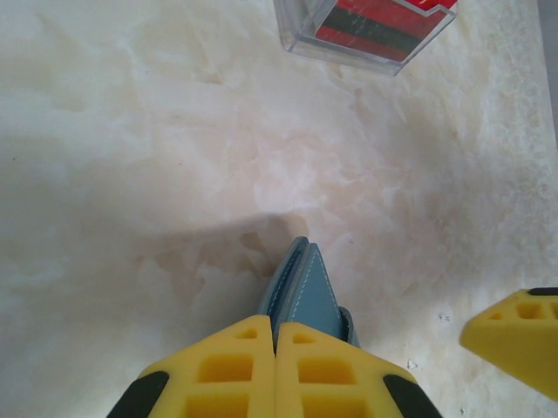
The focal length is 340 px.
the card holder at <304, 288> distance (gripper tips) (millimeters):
26
